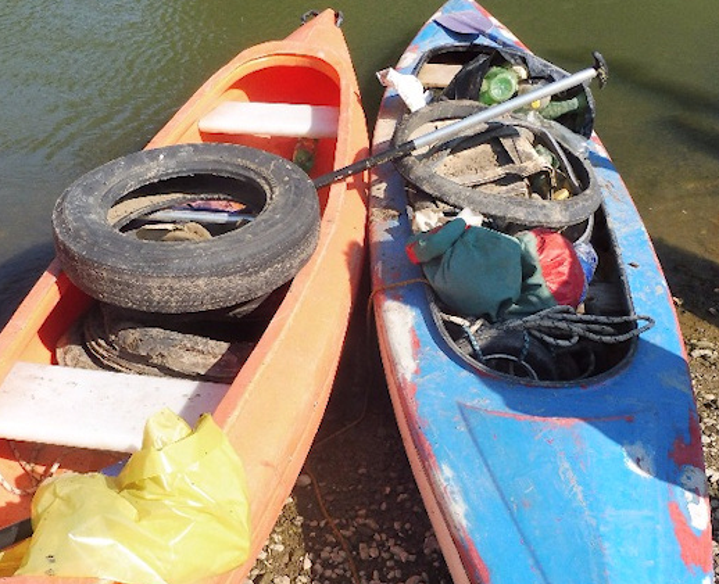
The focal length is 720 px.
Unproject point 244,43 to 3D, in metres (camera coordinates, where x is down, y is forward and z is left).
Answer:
(-2.88, 8.38, 1.33)

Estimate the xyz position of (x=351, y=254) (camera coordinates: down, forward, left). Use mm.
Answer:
(-210, 4052, 43)

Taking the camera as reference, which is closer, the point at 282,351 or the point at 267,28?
the point at 282,351

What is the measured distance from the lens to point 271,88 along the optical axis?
5701 mm

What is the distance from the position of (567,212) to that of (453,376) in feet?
4.04

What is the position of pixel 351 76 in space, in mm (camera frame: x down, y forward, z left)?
(-1526, 5135, 55)

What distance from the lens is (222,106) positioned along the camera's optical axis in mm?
5206

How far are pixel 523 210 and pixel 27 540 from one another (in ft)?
9.09

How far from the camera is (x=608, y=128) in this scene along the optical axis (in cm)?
694

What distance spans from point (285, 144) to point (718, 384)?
3364mm

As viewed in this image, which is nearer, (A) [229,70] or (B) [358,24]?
(A) [229,70]

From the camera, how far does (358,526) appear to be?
361 cm

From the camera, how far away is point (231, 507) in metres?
2.48

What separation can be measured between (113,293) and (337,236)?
1274 millimetres

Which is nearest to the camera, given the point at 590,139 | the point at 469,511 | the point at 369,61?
the point at 469,511

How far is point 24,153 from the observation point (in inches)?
258

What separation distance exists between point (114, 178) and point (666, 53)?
6.82 metres

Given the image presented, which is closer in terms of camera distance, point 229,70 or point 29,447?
point 29,447

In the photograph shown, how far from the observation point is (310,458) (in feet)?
12.9

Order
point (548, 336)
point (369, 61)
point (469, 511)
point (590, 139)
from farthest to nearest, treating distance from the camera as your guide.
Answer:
point (369, 61)
point (590, 139)
point (548, 336)
point (469, 511)

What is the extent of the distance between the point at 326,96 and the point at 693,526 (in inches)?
159

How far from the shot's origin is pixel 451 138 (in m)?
4.55

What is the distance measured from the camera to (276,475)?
3051 millimetres
